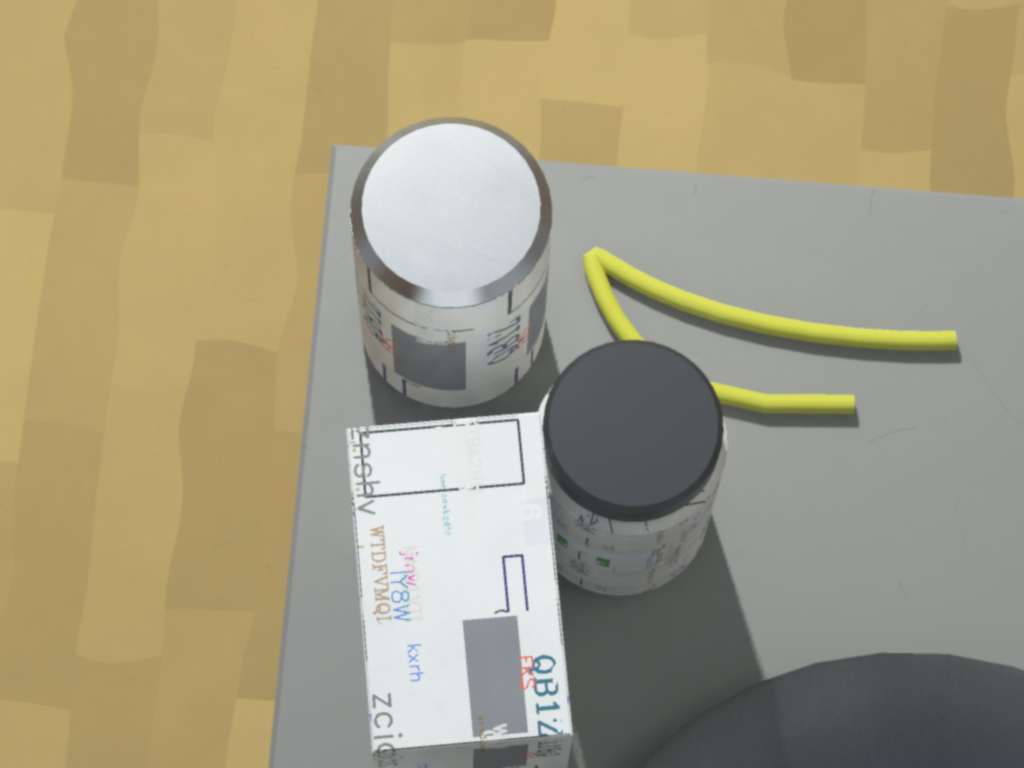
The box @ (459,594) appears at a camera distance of 0.974 meters.
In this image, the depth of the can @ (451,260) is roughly 1.046 meters.
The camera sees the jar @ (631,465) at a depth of 1.038 meters.
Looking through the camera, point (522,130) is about 2.044 meters away.
